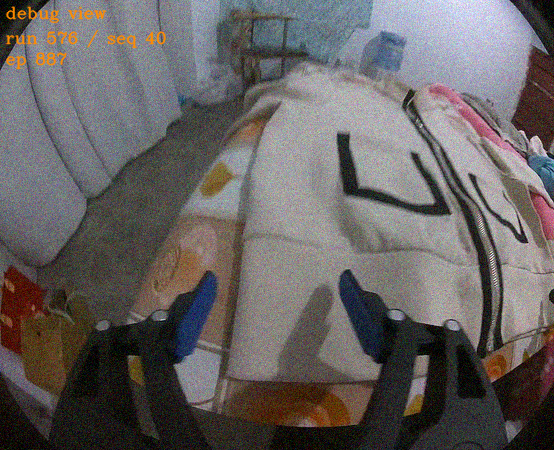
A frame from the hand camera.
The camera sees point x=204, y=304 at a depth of 9 cm.
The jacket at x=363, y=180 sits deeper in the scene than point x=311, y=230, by 3 cm.
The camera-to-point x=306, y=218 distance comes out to 17 cm.
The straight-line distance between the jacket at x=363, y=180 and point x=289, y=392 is 19 cm.
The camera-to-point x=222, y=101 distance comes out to 140 cm.
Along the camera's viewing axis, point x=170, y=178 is 91 cm out.
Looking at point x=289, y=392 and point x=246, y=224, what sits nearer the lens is point x=289, y=392.
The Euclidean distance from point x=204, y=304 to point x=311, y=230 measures 10 cm.
